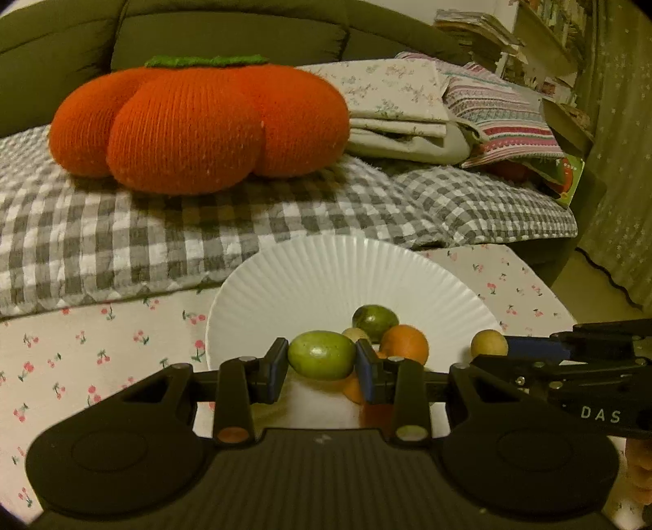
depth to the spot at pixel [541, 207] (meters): 0.51
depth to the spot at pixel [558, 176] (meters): 0.54
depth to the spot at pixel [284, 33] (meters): 0.55
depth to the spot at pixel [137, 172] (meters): 0.18
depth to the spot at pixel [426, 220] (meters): 0.33
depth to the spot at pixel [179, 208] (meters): 0.24
